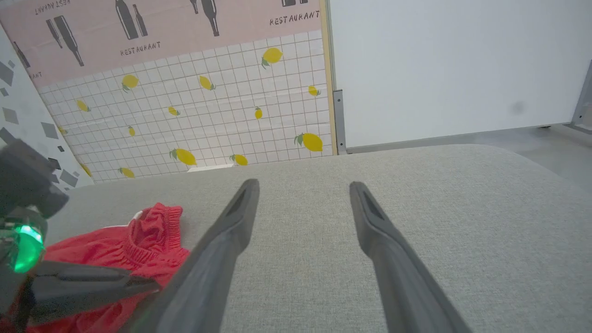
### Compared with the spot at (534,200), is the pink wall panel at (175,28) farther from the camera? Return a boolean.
true

